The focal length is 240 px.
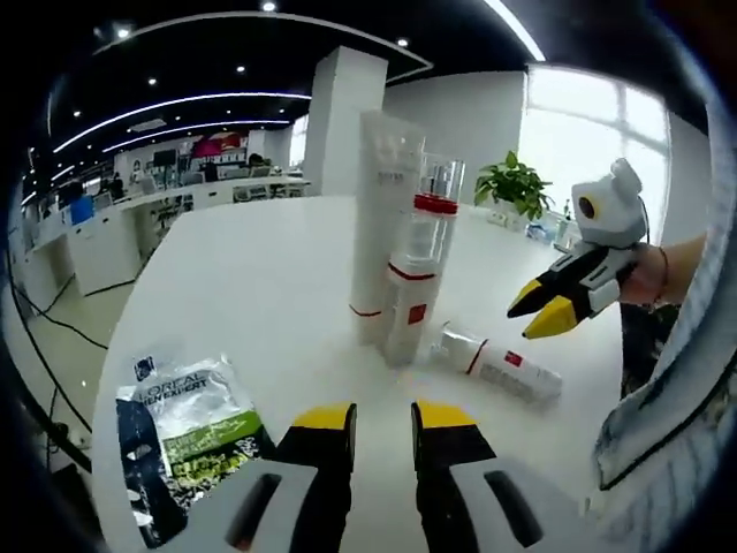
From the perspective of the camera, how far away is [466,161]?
8.025 ft

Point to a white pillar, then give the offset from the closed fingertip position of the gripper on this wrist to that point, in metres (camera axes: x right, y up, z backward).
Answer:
[336,121], offset (-0.487, 1.993, -2.136)

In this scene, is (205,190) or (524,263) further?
(205,190)

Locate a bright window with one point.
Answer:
(600, 131)

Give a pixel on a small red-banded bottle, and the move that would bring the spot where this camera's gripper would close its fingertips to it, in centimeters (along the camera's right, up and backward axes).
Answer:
(496, 365), offset (9.7, -0.9, -4.8)

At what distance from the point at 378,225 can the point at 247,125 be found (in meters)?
5.99

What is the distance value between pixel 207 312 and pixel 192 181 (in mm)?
3832

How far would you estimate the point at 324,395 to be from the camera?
0.16 meters

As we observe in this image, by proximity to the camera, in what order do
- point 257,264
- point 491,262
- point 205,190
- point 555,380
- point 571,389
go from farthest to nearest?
1. point 205,190
2. point 491,262
3. point 257,264
4. point 571,389
5. point 555,380

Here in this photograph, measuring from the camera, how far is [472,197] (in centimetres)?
252.0

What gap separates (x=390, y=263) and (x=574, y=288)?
16.3cm

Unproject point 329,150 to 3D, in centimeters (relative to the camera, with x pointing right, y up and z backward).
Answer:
(-56.5, 160.2, -239.4)

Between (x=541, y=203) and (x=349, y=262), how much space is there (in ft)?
3.57

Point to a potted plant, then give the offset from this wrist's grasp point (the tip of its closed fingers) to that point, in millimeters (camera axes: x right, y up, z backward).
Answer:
[515,186], offset (662, 561, -843)

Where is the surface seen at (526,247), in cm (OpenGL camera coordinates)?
(51.0, 15.3, -72.3)

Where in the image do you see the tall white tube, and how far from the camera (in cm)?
[381, 218], 16.5 cm

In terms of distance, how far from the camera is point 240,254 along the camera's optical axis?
36.4cm

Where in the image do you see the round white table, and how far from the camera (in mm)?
[255, 270], 317 mm

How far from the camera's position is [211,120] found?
3.29 m

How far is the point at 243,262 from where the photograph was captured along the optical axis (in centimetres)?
33.5

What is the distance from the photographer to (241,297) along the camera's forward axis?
0.25 metres

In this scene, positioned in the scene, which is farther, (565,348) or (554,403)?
(565,348)

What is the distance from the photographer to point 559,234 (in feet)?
3.22
